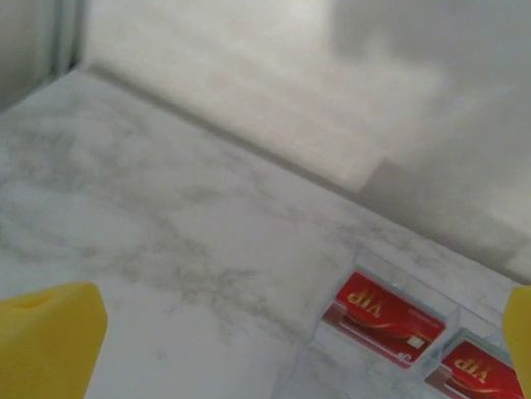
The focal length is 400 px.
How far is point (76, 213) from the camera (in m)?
0.35
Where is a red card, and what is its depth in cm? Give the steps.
Position in the image: (367, 310)
Edges: (337, 294), (428, 347)
Apparent span = sqrt((428 - 337)^2 + (347 - 294)^2) = 105 px
Real span ≈ 8.4 cm
Depth = focal length * real span / apparent span = 400 * 8.4 / 105 = 32.0 cm
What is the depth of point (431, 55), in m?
0.42
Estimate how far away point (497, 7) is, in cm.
37.9
